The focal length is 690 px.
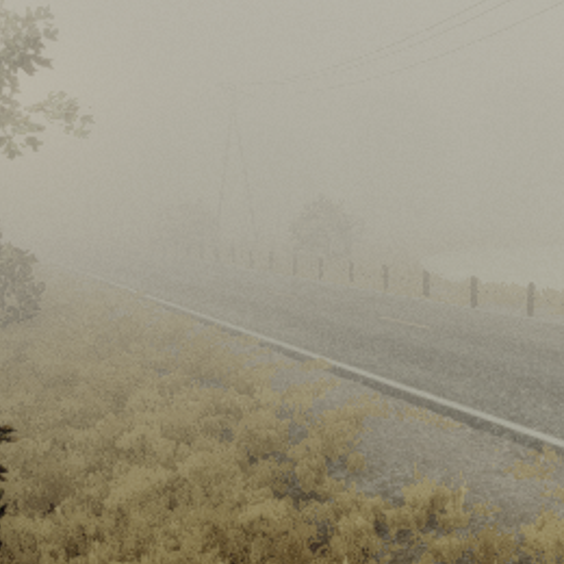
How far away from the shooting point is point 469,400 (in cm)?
1140

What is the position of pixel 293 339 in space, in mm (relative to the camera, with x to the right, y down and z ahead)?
(377, 1499, 17399)

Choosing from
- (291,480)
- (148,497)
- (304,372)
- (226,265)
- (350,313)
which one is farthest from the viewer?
(226,265)

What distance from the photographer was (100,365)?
14431mm

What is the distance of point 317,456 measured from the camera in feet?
28.3

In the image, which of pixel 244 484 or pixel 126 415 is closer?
pixel 244 484

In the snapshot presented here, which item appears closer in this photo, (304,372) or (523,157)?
(304,372)

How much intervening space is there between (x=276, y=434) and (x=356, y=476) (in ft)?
4.90

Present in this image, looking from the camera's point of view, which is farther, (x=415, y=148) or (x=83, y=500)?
(x=415, y=148)

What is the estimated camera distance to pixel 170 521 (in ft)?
25.7

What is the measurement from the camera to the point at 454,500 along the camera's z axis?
7.78 m

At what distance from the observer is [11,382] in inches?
540

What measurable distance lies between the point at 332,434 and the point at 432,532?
2.83 metres

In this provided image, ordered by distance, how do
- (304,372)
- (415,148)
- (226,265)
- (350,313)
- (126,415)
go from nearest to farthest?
1. (126,415)
2. (304,372)
3. (350,313)
4. (226,265)
5. (415,148)

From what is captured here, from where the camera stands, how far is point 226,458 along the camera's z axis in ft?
29.7

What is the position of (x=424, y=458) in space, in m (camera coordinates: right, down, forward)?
(2.02, 2.50, 9.36)

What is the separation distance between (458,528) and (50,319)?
55.5 ft
